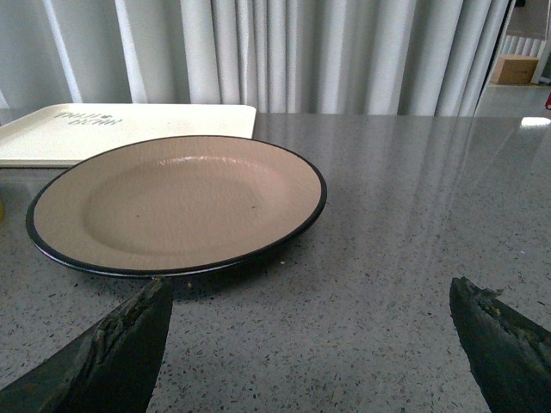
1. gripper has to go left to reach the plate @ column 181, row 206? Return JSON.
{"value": true}
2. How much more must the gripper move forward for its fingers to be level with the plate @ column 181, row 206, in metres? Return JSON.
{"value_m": 0.192}
